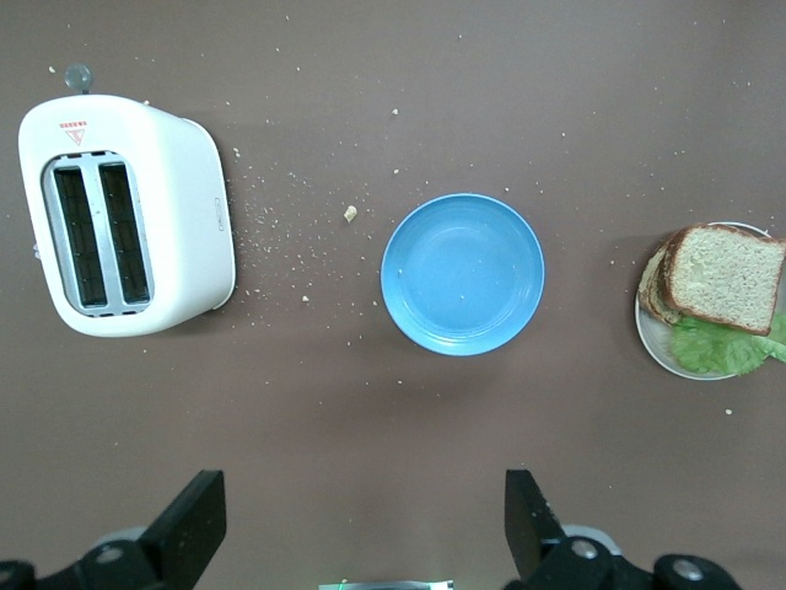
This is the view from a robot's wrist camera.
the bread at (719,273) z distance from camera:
533 mm.
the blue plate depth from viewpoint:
591 mm.
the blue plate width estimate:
198 mm.
